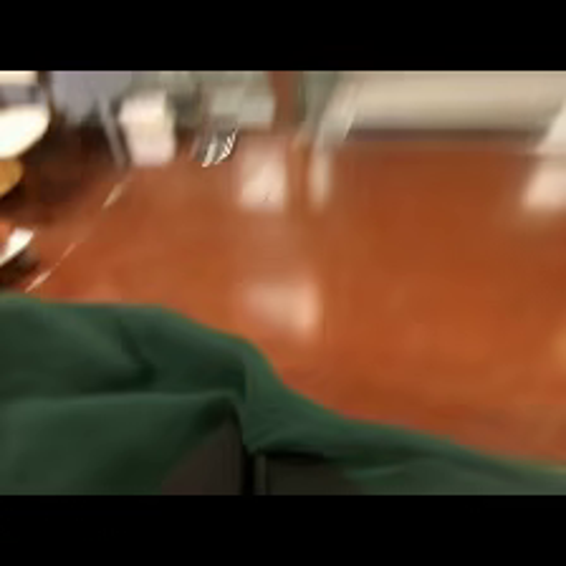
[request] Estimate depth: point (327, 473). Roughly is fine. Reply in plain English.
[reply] The camera depth at point (327, 473) is 14 cm.
